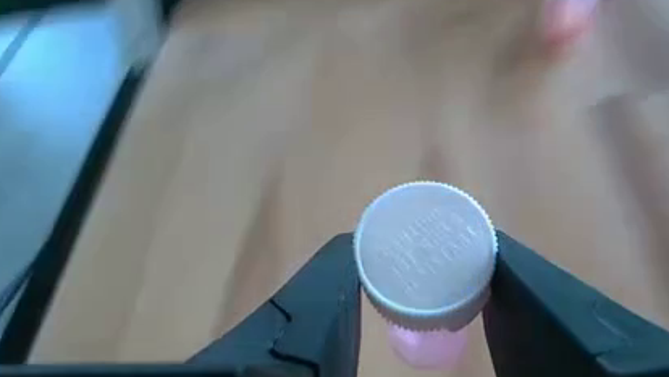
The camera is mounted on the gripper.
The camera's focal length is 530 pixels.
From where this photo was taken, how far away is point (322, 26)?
40.7cm or so.
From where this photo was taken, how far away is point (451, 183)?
28.4cm or so.
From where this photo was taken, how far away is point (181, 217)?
31.7cm or so.
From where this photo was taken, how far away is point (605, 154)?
27.1cm or so.
